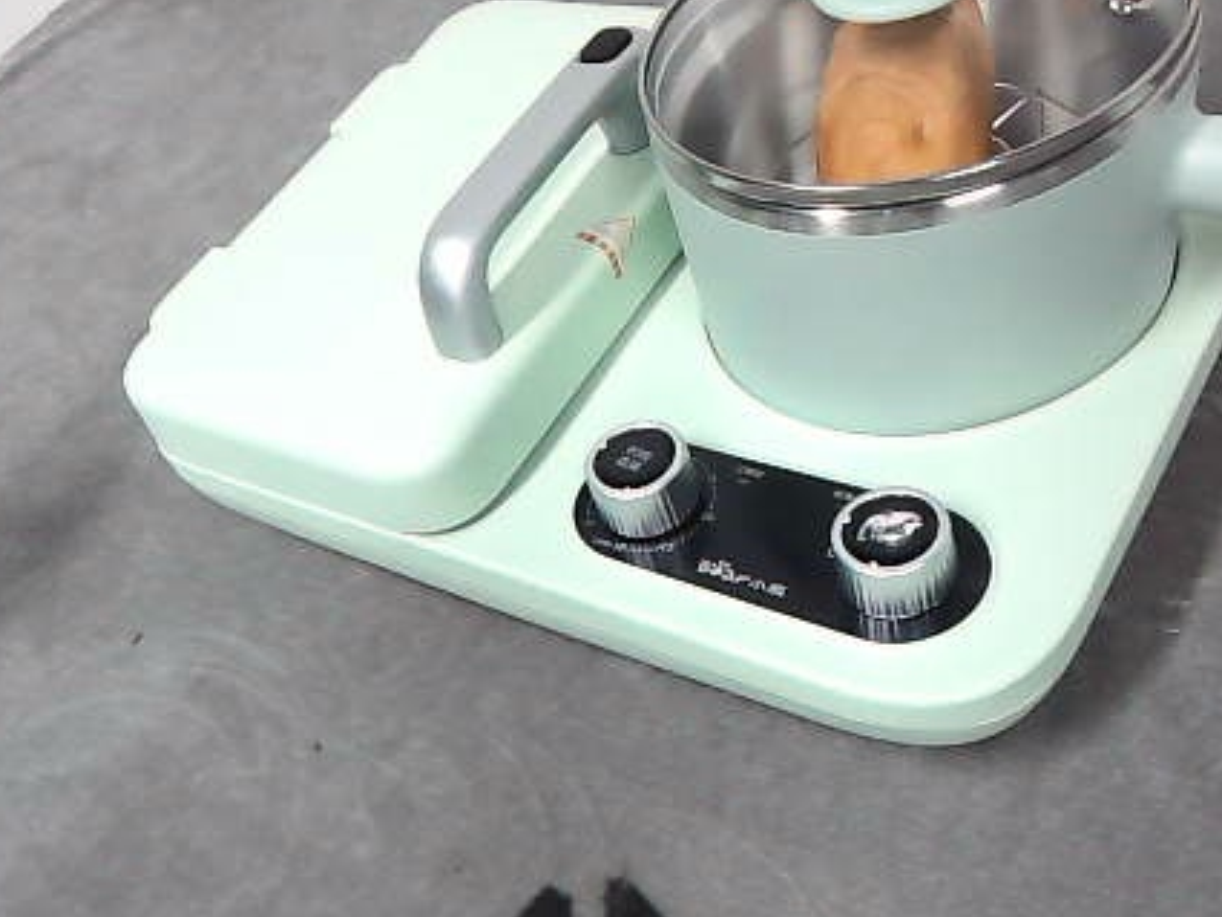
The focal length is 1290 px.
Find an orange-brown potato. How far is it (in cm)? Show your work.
Location: (907, 93)
Opposite edges: (819, 107), (992, 76)
Apparent size = sqrt((992 - 819)^2 + (107 - 76)^2) = 176 px
Physical size ≈ 5.0 cm
Distance from the camera = focal length * physical size / apparent size = 1290 * 5.0 / 176 = 36.6 cm
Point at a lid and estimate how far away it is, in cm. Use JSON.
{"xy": [1091, 12], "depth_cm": 38.7}
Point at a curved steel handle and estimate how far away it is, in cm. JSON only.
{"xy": [593, 90], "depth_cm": 43.4}
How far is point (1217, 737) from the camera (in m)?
0.376
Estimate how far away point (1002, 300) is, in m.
0.360
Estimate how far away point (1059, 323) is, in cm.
37.2
